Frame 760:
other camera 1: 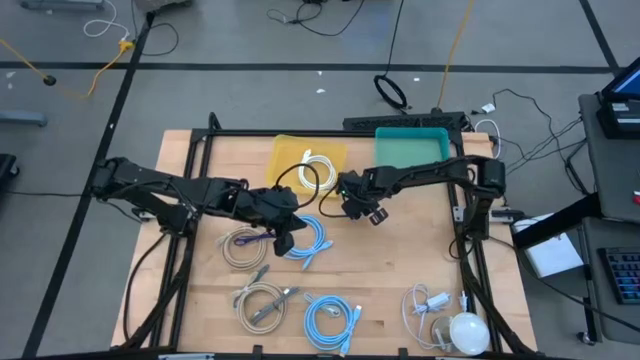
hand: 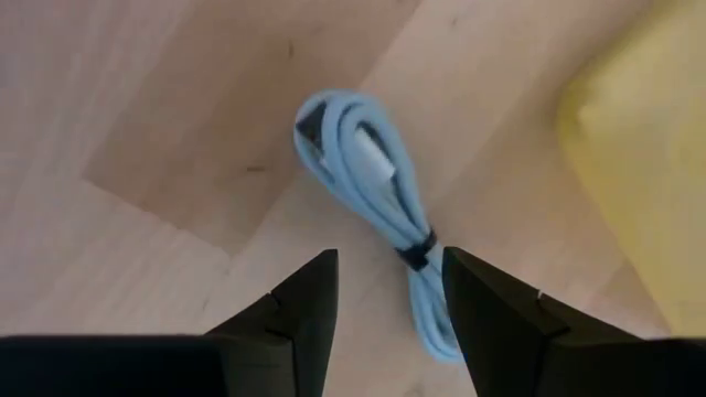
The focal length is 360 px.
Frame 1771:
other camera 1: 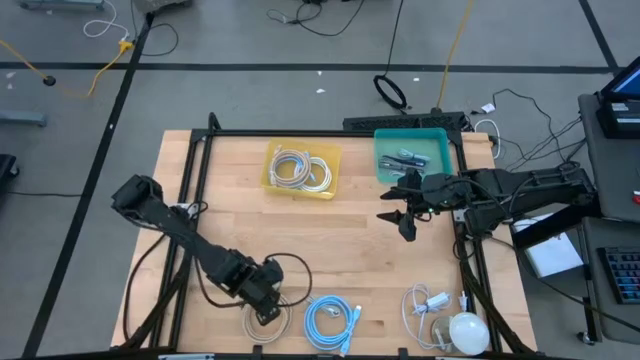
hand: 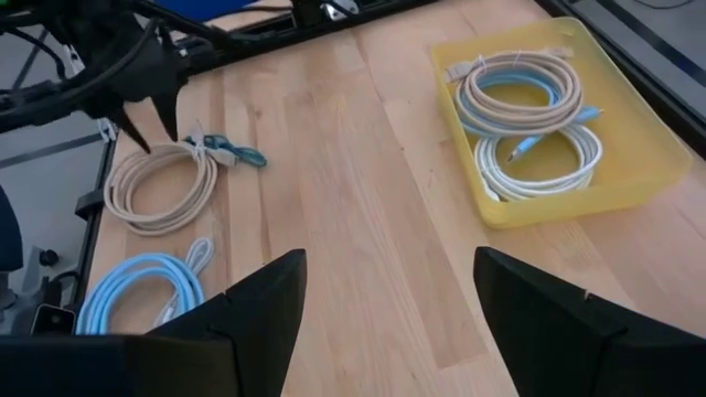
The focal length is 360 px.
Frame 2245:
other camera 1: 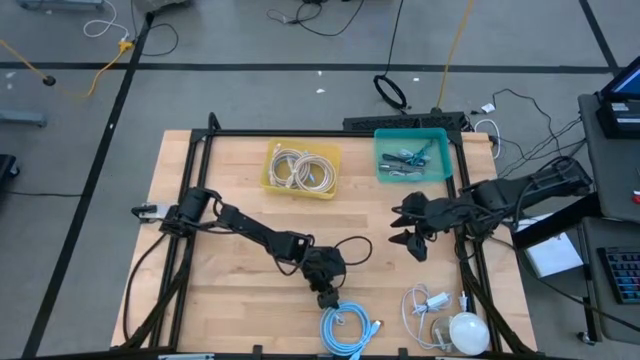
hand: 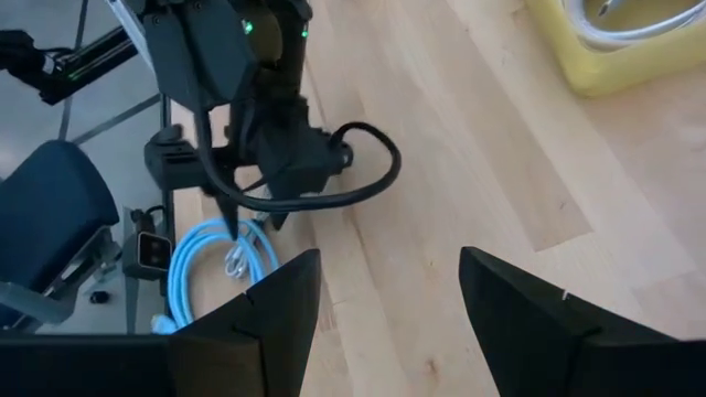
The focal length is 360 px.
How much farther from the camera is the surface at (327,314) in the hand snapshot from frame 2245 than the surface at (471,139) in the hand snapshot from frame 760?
0.227 m
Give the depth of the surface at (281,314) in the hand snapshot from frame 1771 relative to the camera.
around 0.082 m
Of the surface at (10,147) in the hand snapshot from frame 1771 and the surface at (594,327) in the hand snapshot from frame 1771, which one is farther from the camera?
the surface at (10,147) in the hand snapshot from frame 1771
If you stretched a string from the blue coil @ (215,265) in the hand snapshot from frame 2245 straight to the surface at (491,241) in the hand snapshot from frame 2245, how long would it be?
around 0.308 m
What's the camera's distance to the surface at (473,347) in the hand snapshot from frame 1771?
around 0.334 m
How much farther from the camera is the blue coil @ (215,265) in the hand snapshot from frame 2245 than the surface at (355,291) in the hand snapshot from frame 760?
0.286 m
